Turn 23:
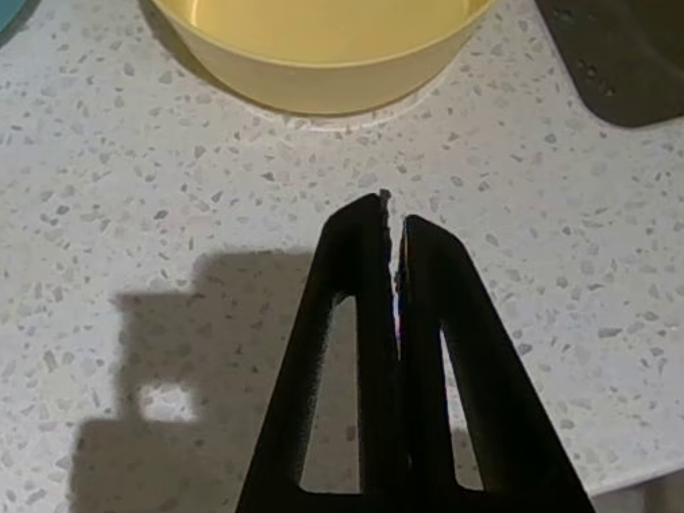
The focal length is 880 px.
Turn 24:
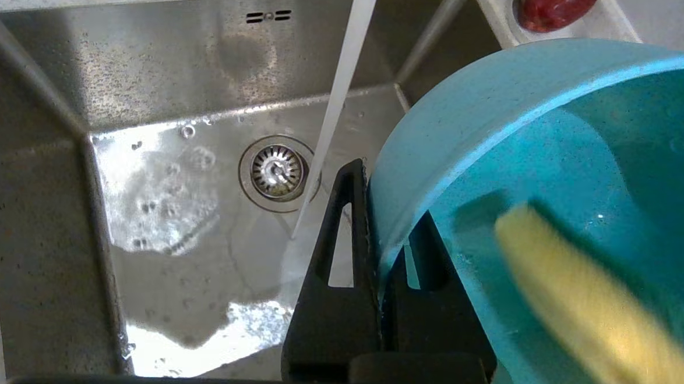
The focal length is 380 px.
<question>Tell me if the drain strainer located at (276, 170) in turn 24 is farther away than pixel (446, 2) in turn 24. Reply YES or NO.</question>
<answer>YES.</answer>
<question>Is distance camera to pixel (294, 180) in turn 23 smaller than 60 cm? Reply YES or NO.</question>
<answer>YES.</answer>
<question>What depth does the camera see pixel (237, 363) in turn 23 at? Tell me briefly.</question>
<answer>The depth is 26.0 cm.</answer>
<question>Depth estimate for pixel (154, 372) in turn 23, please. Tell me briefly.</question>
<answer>Depth: 25.8 cm.</answer>
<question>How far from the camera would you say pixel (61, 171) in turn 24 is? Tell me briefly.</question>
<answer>About 38.5 cm from the camera.</answer>
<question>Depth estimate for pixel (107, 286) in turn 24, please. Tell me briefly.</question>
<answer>I'd say 42.6 cm.</answer>
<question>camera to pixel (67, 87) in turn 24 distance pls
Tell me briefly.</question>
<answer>Somewhere near 38.8 cm.</answer>
